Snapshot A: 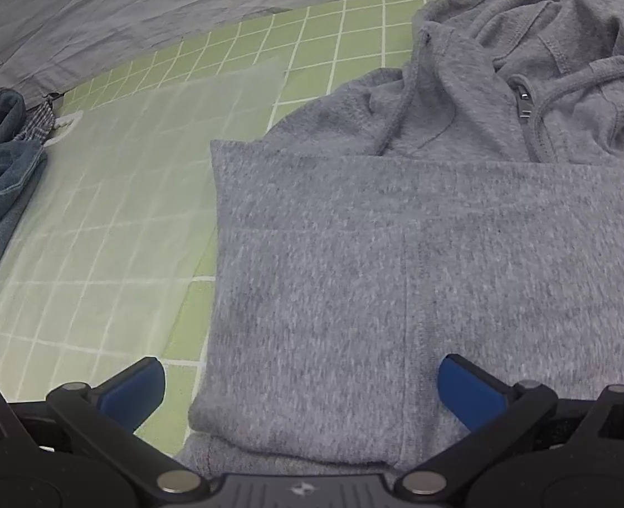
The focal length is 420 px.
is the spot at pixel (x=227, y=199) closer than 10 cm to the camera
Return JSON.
{"estimate": false}
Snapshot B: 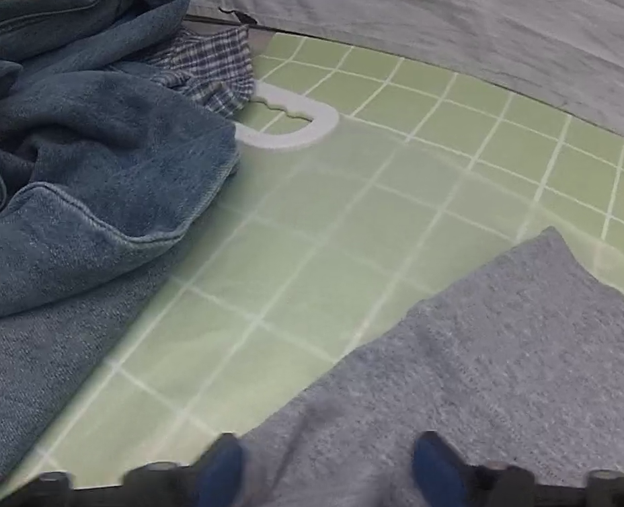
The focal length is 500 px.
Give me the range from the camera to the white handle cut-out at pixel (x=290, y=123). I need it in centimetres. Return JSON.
{"estimate_cm": 28.4}
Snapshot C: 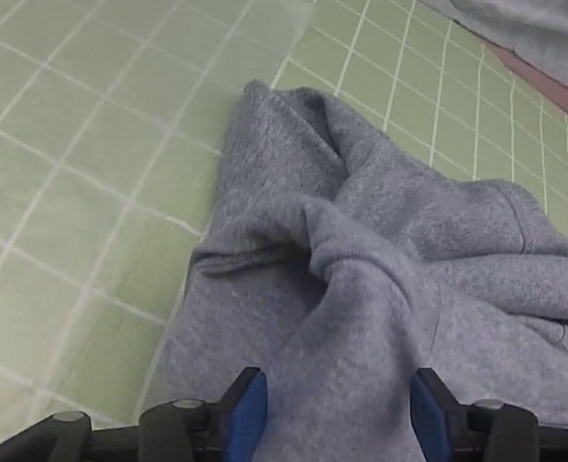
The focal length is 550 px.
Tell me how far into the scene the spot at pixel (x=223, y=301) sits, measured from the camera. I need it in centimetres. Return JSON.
{"estimate_cm": 19.9}
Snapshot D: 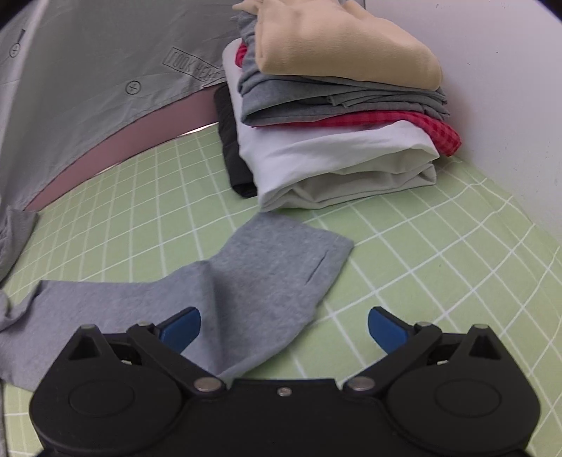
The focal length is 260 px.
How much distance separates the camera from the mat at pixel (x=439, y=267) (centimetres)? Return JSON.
{"estimate_cm": 18.8}
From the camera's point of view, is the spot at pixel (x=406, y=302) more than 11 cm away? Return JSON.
{"estimate": true}
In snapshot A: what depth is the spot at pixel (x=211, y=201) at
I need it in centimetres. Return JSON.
{"estimate_cm": 24.9}
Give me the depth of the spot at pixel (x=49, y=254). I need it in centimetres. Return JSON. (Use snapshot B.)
{"estimate_cm": 17.8}
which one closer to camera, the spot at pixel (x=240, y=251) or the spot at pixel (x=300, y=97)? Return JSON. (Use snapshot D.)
{"estimate": "spot at pixel (x=300, y=97)"}
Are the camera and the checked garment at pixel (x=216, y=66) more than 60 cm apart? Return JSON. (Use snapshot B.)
{"estimate": false}
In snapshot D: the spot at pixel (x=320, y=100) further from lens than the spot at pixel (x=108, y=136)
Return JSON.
{"estimate": false}
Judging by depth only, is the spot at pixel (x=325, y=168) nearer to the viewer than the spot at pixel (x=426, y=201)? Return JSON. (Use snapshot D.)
{"estimate": true}
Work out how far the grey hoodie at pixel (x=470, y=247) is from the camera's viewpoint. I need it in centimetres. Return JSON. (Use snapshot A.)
{"estimate_cm": 16.6}
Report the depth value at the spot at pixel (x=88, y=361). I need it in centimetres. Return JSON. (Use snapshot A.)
{"estimate_cm": 21.4}
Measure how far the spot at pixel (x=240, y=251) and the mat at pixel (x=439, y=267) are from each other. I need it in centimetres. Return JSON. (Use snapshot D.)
{"estimate_cm": 16.9}
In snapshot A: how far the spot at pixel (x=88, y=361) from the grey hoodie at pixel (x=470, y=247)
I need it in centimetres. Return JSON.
{"estimate_cm": 21.4}
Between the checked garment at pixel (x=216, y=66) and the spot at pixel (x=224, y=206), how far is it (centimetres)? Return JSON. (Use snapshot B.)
{"estimate_cm": 13.5}
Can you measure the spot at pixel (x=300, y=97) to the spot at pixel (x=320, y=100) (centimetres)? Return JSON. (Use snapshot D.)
{"estimate_cm": 2.0}
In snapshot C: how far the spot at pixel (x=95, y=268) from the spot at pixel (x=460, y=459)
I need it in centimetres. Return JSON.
{"estimate_cm": 17.2}
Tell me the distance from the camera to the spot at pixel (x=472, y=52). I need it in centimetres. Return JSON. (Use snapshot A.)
{"estimate_cm": 19.6}
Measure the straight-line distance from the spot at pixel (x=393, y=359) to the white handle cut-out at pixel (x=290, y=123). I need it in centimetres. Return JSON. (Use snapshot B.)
{"estimate_cm": 16.6}
